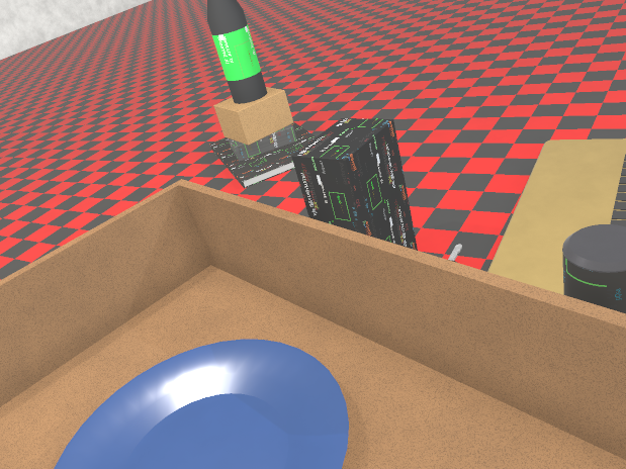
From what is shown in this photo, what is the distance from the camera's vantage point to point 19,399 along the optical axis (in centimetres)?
60.8

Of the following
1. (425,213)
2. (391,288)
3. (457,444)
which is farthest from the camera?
(425,213)

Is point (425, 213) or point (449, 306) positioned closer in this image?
point (449, 306)

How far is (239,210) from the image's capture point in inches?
24.04

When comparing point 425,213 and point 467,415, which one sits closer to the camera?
point 467,415

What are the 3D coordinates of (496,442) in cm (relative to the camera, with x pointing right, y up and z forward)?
(13.5, -15.3, 42.7)

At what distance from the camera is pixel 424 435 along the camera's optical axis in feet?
1.47

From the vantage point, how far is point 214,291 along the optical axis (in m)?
0.69

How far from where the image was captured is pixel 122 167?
1164 millimetres

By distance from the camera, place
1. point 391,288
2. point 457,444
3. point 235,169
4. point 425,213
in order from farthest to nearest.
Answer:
1. point 235,169
2. point 425,213
3. point 391,288
4. point 457,444

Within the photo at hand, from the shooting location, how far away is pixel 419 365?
1.676 ft

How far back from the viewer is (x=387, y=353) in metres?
0.53

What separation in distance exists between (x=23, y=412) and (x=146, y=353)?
0.13 m

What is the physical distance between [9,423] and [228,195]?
315mm

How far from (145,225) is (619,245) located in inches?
19.31

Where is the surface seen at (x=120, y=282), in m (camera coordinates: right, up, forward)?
(-0.220, -0.055, 0.666)

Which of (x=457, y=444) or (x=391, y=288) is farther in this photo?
(x=391, y=288)

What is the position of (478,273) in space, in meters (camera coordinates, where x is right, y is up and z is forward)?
(0.117, -0.028, 0.411)

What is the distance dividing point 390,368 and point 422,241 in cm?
20.7

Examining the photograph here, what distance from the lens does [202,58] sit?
6.192 ft

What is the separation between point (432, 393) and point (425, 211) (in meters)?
0.30

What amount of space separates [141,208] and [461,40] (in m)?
0.96

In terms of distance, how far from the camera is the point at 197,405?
530 mm
